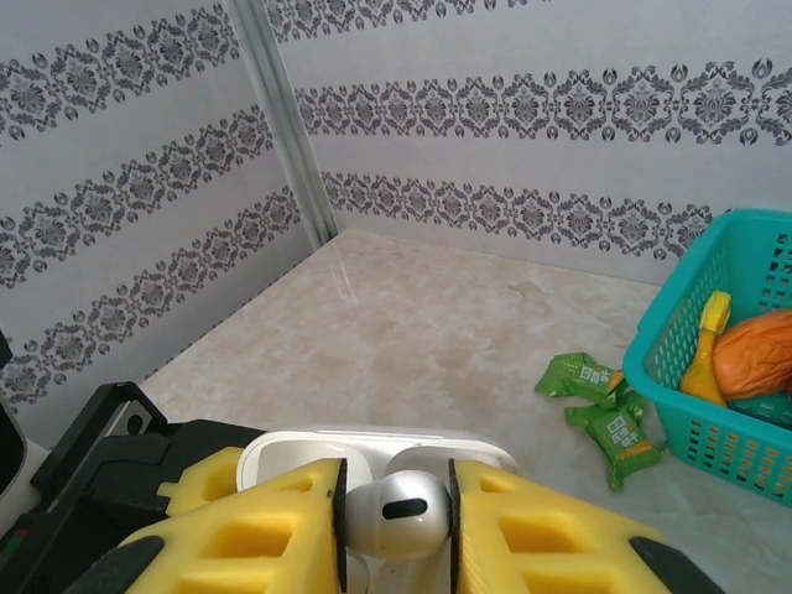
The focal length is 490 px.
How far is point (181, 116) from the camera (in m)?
0.650
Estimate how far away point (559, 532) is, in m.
0.070
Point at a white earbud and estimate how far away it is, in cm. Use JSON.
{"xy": [400, 512], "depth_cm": 8.4}
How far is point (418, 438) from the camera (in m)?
0.098
